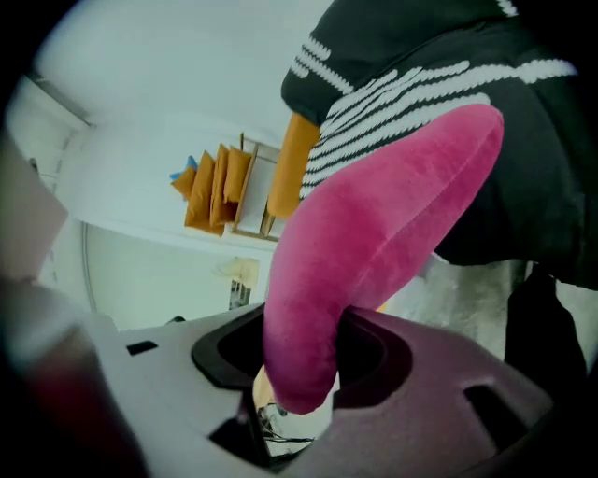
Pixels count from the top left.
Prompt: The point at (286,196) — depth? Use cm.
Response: About 60.5cm.

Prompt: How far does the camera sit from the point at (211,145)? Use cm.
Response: About 91.6cm.

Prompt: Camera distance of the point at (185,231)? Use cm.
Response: About 98.9cm.

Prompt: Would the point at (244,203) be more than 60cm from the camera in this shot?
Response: Yes.

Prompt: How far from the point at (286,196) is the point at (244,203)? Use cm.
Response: About 68.5cm.

